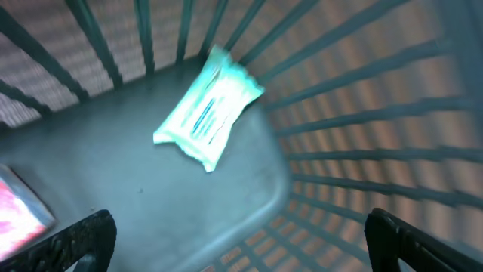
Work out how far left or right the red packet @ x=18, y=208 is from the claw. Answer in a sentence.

The lateral move that lines the hand up with the red packet @ x=18, y=208 is 19.5 cm left.

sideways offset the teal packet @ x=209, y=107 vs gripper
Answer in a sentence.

Seen from the wrist camera, the teal packet @ x=209, y=107 is offset from the fingertips by 3.6 cm left.

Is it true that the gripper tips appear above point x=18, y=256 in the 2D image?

Yes.

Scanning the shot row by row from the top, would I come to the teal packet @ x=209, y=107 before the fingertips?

Yes.

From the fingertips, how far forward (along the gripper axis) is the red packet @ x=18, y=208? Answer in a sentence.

Only counting the approach direction, the red packet @ x=18, y=208 is forward of the fingertip plane by 9.1 cm.

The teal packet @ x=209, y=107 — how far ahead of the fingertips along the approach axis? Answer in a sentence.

The teal packet @ x=209, y=107 lies ahead of the gripper tips, along the gripper axis, by 18.9 cm.

